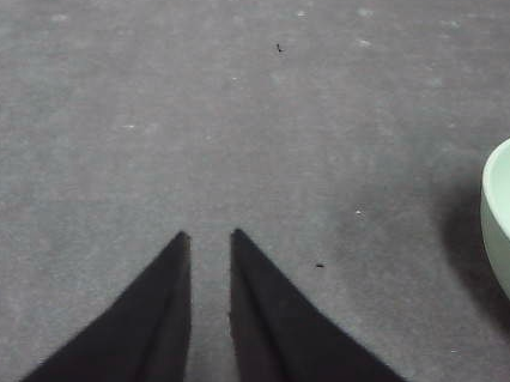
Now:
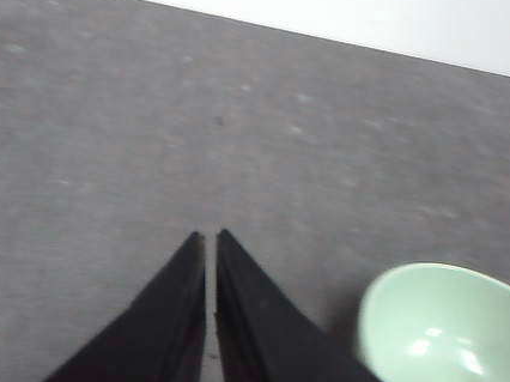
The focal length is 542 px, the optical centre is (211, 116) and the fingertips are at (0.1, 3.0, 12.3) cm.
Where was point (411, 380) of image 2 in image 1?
out of view
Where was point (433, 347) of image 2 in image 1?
out of view
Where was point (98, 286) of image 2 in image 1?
[180, 215]
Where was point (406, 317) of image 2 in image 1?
out of view
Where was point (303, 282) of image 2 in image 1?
[404, 182]
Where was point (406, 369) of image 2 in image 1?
out of view
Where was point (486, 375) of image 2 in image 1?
out of view
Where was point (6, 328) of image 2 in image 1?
[94, 265]
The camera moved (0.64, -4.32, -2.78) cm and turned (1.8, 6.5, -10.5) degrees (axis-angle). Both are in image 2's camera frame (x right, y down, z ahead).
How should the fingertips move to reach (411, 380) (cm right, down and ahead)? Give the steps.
Match in image 1: out of view, so can't triangulate
Depth ~ 30.0 cm
Right of the camera = (x - centre x) * depth / focal length = (411 - 211) * 30.0 / 542 = 11.1 cm
Down from the camera = (y - centre y) * depth / focal length = (380 - 116) * 30.0 / 542 = 14.6 cm
Offset = (right, down, depth) - fingertips = (11.1, 14.6, 30.0) - (0.1, 3.0, 12.3) = (11.0, 11.6, 17.7) cm
Between the fingers? no
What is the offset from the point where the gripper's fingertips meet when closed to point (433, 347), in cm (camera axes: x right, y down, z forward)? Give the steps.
Match in image 1: out of view, so can't triangulate
Depth ~ 31.6 cm
Right of the camera = (x - centre x) * depth / focal length = (433 - 211) * 31.6 / 542 = 12.9 cm
Down from the camera = (y - centre y) * depth / focal length = (347 - 116) * 31.6 / 542 = 13.5 cm
Offset = (right, down, depth) - fingertips = (12.9, 13.5, 31.6) - (0.1, 3.0, 12.3) = (12.8, 10.5, 19.3) cm
Between the fingers? no
